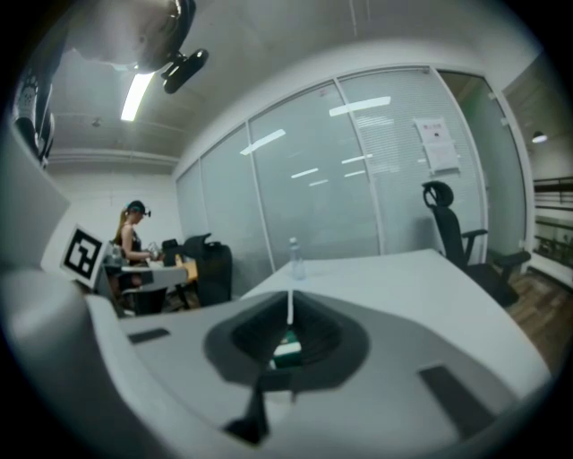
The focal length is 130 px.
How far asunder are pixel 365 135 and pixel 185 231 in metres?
3.277

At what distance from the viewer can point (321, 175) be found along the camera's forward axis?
112.3 centimetres

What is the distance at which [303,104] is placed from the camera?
1.081 m

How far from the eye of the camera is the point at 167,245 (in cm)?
217.9

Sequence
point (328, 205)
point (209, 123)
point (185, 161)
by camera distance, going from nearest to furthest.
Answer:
point (328, 205), point (209, 123), point (185, 161)

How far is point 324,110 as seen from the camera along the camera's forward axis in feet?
3.307

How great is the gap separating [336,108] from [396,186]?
868mm

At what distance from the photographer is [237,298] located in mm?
1906

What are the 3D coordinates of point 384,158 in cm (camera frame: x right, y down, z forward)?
(76.0, -55.1, 87.2)

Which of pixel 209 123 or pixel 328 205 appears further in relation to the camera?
pixel 209 123

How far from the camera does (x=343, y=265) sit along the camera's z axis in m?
0.765

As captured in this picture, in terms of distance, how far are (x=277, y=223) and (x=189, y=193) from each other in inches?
79.01

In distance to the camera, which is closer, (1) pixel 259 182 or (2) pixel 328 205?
(2) pixel 328 205

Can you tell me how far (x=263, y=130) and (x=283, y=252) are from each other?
54.37 inches

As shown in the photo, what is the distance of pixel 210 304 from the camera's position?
0.795 meters

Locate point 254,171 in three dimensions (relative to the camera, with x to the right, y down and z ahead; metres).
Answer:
(-0.387, -0.626, 1.424)

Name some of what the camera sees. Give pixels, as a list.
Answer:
- person [130, 238]

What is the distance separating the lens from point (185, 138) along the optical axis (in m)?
2.154
